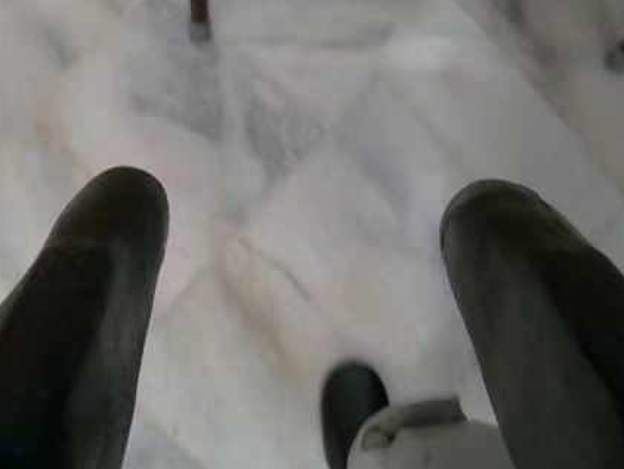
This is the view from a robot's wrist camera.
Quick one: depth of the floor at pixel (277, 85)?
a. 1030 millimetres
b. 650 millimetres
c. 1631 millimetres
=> b
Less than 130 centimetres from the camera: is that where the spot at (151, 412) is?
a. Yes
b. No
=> a
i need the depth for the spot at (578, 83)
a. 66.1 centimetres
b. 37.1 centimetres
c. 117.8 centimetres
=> a
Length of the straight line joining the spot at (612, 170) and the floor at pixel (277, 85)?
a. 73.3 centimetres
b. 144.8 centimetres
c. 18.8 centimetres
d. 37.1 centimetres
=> d
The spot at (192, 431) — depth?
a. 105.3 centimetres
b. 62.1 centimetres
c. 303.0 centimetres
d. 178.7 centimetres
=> b
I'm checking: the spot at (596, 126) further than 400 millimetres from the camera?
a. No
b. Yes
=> b
